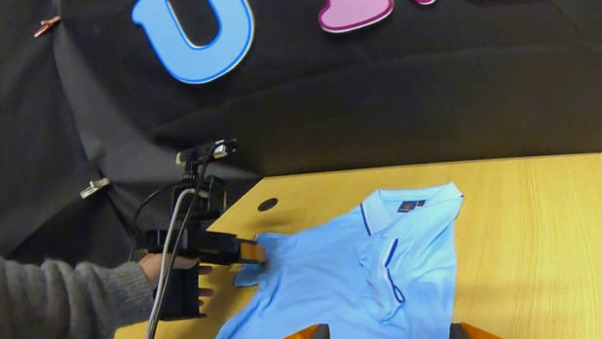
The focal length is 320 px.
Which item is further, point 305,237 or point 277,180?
point 277,180

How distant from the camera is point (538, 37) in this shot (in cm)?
30.2

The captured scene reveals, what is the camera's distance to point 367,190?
0.594 metres

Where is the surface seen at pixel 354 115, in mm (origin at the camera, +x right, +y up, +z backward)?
(94, 112, -557)

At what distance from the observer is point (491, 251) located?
0.304 m

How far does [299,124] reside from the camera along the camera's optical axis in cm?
62.5

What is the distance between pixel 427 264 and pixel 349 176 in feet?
1.146

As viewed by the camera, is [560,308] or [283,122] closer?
[560,308]

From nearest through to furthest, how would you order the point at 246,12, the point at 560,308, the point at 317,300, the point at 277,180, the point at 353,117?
the point at 560,308, the point at 317,300, the point at 246,12, the point at 353,117, the point at 277,180

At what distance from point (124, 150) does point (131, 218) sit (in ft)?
0.788

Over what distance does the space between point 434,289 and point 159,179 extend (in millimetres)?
829

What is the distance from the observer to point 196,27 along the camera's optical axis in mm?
528

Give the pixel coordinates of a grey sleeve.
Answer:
(41, 306)

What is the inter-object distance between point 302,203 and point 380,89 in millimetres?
310

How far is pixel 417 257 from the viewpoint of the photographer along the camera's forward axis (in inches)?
14.50

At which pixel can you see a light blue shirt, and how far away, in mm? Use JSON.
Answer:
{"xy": [362, 301], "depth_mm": 346}

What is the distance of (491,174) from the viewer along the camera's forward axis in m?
0.461

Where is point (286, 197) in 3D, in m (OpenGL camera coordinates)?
(-0.033, -0.070, -0.709)

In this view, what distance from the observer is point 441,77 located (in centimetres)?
42.5
